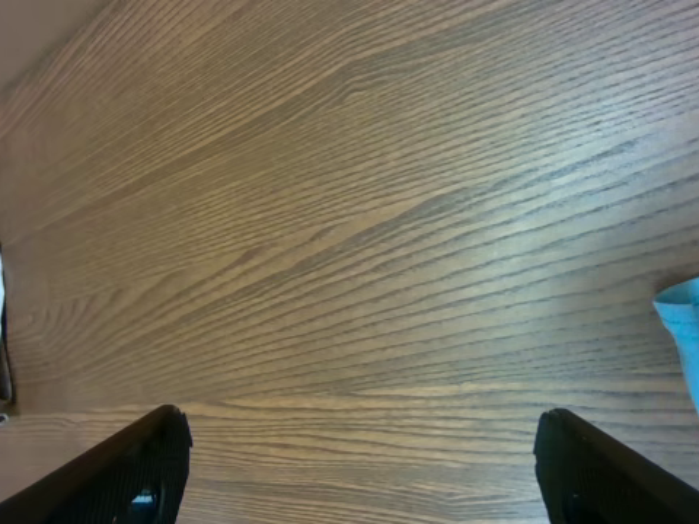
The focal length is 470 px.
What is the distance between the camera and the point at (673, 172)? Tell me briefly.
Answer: 22.8 centimetres or so.
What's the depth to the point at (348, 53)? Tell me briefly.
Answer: 31.3 centimetres, roughly.
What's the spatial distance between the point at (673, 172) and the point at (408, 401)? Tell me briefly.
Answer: Best guess: 20.5 centimetres.
